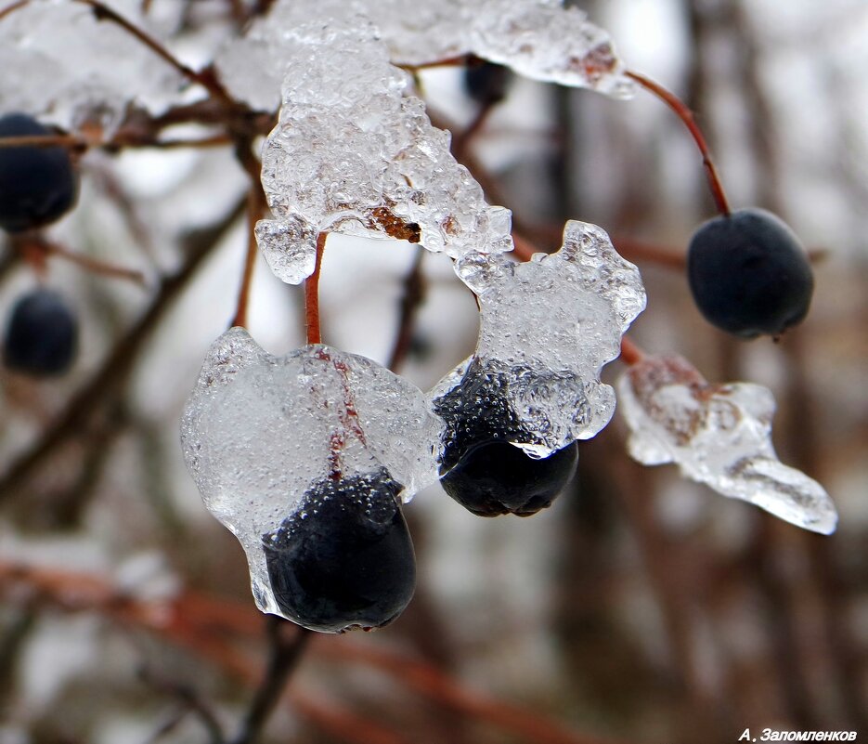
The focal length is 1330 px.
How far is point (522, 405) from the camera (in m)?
0.077
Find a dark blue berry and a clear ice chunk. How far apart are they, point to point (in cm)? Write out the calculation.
Dark blue berry: at (343, 555), depth ≈ 7.4 cm
Clear ice chunk: at (298, 437), depth ≈ 7.5 cm
Gap across the image ≈ 0.7 cm
Depth gap = 7.5 - 7.4 = 0.1 cm
Straight-line distance = √(gap across the image² + depth gap²) = √(0.7² + 0.1²) = 0.7 cm
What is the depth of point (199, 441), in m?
0.075
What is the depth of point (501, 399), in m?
0.077
